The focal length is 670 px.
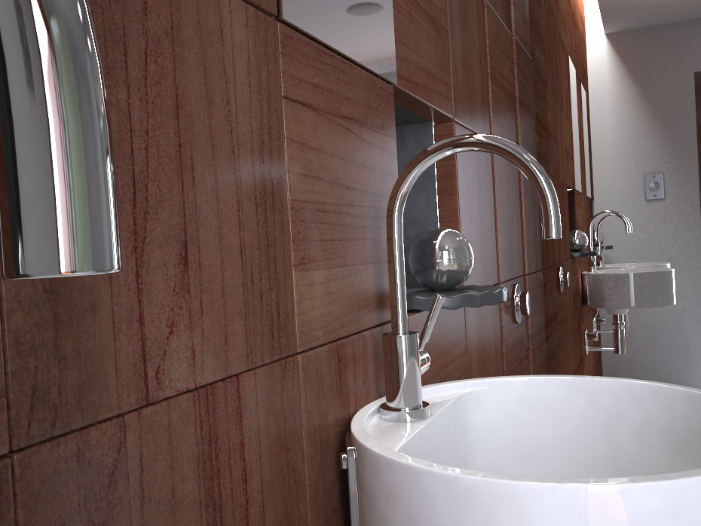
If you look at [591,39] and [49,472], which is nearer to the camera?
[49,472]

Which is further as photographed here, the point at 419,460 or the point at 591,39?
the point at 591,39

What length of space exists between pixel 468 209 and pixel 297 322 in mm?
710

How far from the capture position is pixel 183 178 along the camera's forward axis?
1.61 ft

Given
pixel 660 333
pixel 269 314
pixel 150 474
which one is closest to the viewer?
pixel 150 474

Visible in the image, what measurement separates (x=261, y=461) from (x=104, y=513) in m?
0.18

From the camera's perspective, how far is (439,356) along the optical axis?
41.8 inches

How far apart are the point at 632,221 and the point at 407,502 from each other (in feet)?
5.31

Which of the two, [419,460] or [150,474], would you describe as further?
[419,460]

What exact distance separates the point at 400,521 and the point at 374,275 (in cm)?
32

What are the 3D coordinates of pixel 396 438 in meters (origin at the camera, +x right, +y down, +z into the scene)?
(0.05, 0.18, 0.67)

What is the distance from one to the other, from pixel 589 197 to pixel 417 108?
1082mm

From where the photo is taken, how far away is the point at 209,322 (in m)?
0.51

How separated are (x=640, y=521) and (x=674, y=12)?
1.80 metres

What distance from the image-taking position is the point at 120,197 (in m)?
0.43

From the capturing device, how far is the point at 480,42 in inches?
56.6

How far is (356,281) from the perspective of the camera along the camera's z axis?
772mm

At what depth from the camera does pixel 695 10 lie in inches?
73.4

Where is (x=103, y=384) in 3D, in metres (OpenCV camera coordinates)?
(-0.15, 0.08, 0.41)

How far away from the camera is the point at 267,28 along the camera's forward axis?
0.61 meters

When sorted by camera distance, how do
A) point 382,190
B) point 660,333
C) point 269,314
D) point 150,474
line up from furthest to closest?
point 660,333 → point 382,190 → point 269,314 → point 150,474

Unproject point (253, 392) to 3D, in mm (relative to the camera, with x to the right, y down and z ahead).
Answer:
(-82, 109, 564)

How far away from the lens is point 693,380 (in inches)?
75.1
